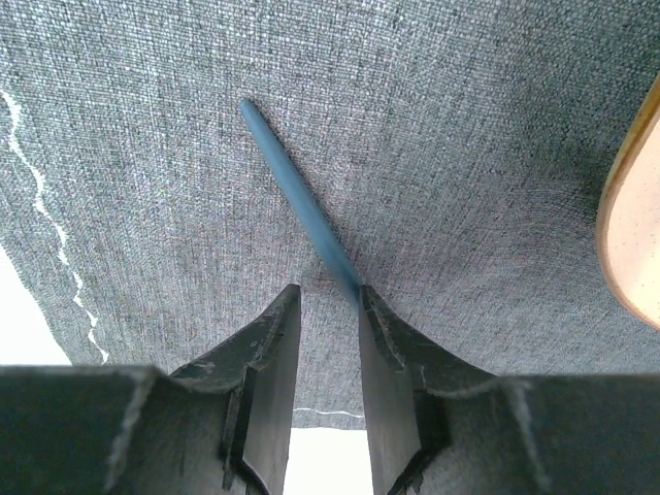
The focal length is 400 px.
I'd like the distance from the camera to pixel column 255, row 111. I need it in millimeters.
I'd say 110 mm.

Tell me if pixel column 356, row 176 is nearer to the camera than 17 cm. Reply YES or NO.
YES.

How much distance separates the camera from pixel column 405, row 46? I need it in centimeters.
Somewhere near 9.9 cm.

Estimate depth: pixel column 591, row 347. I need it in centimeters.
The camera is 18.8 cm from pixel column 591, row 347.

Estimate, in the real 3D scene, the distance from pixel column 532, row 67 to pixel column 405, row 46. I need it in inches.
approx 1.3 in

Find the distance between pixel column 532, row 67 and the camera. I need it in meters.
About 0.102 m from the camera.

